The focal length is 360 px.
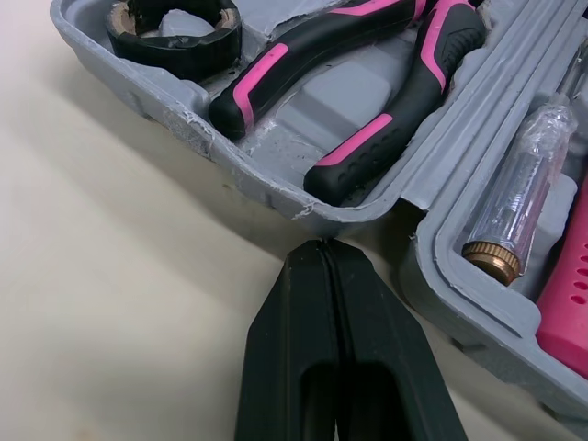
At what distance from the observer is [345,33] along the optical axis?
11.8 centimetres

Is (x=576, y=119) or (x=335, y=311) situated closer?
(x=335, y=311)

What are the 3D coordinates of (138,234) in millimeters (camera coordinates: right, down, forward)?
(-43, 4, 99)

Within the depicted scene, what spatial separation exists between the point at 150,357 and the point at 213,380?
0.02 meters

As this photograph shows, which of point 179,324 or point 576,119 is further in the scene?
point 576,119

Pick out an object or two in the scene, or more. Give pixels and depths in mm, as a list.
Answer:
- black tape roll (175,28): 114 mm

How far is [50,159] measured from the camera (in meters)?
0.11

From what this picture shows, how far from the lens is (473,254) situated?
0.09 m

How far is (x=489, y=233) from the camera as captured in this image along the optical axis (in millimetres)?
91

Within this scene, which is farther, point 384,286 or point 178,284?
point 178,284

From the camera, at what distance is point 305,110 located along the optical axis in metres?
0.12

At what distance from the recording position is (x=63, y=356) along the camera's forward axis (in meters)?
0.08

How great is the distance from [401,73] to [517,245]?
68 mm

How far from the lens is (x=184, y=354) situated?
0.09 metres

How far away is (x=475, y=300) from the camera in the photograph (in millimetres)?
77

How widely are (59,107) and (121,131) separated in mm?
24

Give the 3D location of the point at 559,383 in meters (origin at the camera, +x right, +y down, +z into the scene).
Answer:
(0.055, 0.034, 0.074)

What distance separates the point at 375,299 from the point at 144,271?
6.1 centimetres
